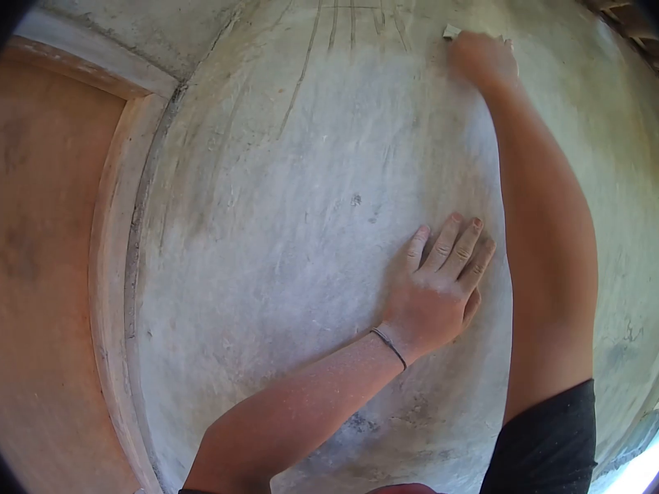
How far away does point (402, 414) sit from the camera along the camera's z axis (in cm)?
25.7

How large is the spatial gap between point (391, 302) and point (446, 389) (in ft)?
0.457

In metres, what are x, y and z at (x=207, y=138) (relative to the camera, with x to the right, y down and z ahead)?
(-0.174, -0.155, 0.308)

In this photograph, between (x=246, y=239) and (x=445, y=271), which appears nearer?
(x=445, y=271)

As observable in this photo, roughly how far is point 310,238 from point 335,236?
2.9 cm

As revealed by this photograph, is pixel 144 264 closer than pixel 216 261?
No

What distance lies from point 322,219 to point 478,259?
6.59 inches

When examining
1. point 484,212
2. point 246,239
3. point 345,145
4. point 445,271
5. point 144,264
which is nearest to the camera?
point 445,271

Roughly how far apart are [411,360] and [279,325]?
0.522ft

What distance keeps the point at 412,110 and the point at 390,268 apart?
0.181m

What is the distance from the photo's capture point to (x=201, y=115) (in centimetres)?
31.1

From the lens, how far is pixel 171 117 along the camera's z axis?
0.317 metres

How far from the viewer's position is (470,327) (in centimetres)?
23.9

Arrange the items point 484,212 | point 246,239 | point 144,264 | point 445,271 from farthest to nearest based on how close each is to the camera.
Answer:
point 144,264
point 246,239
point 484,212
point 445,271

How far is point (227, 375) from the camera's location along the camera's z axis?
1.035 ft

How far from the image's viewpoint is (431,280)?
0.213 metres

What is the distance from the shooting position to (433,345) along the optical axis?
8.47 inches

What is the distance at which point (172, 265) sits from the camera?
0.331 m

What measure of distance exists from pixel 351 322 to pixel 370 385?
8.5cm

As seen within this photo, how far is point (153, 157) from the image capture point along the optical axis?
0.319 meters

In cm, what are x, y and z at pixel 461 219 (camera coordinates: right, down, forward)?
(13.4, -2.9, 23.2)

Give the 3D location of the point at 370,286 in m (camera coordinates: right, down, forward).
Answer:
(0.043, 0.042, 0.265)
